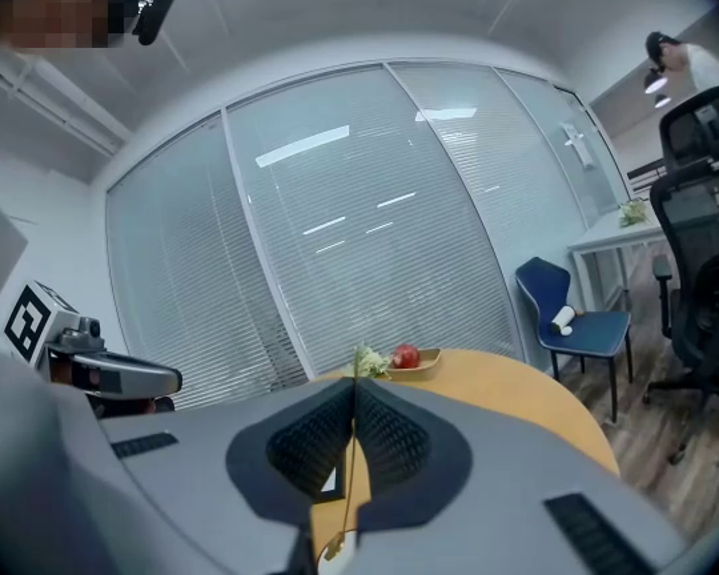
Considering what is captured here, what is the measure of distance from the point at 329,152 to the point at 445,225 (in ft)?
2.248

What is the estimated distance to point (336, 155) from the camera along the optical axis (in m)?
0.886

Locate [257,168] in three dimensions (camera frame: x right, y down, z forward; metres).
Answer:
(-0.515, -0.604, 0.855)

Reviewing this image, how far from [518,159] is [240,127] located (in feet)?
5.678

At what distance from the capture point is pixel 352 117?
89.6 centimetres

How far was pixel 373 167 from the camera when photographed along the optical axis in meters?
0.898

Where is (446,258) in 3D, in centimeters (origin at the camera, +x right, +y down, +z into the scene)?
(41.9, -13.5, 91.6)

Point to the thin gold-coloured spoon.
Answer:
(346, 499)

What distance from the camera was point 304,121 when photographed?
2.876 ft

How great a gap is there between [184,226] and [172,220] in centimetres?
11.0

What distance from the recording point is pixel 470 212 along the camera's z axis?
93.2 centimetres

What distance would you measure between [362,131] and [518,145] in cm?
107.8

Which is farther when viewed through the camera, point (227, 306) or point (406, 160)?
point (406, 160)

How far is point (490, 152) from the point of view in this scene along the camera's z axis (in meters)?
0.952

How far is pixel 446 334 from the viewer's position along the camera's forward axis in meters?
0.911

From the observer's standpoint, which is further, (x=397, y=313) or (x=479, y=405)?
(x=397, y=313)

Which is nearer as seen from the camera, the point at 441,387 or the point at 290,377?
the point at 441,387

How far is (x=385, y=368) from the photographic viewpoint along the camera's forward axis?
619mm
